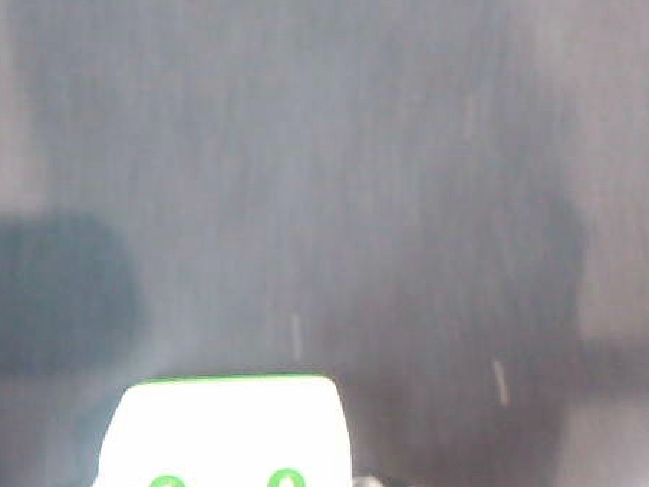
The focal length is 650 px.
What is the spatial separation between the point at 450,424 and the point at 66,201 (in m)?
0.073

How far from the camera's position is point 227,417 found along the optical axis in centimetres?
9.3

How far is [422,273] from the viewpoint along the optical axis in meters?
0.105

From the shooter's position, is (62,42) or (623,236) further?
(623,236)

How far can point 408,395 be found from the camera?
112 mm

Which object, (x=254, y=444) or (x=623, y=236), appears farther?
(x=623, y=236)

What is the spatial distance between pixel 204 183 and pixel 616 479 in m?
0.093

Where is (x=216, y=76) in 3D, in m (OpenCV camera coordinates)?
(-0.015, -0.024, 0.092)

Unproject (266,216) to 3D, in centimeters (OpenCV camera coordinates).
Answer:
(-0.9, -0.4, 9.9)

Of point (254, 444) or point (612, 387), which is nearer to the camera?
point (254, 444)

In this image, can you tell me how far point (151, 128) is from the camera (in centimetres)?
9.3

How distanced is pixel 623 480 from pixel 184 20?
111 millimetres

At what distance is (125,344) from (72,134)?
0.109ft

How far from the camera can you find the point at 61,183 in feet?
0.307

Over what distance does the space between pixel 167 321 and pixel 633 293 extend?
77 millimetres

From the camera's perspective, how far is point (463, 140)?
0.100m

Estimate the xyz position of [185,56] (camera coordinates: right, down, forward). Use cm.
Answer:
(-1.9, -2.6, 9.1)

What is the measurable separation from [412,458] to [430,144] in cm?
5.6

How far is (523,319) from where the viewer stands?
0.110 meters

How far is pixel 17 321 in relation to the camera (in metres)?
0.099

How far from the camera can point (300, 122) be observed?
0.096m
